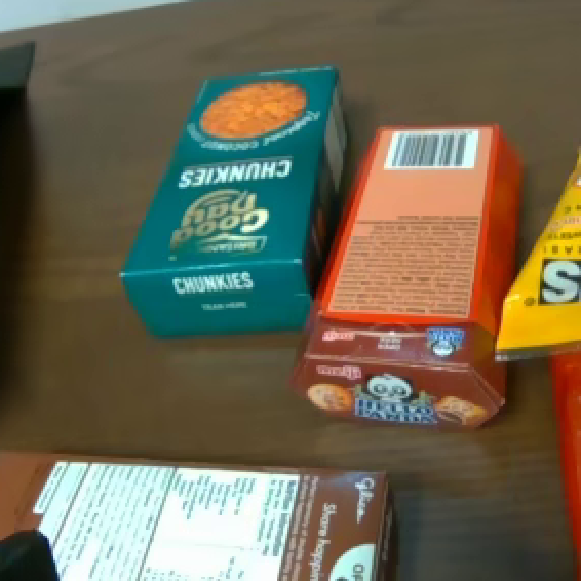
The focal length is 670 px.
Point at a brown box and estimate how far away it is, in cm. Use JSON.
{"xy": [397, 362], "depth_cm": 23.3}
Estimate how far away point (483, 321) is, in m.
0.236
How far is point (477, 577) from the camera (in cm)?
21.9
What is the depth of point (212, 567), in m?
0.209
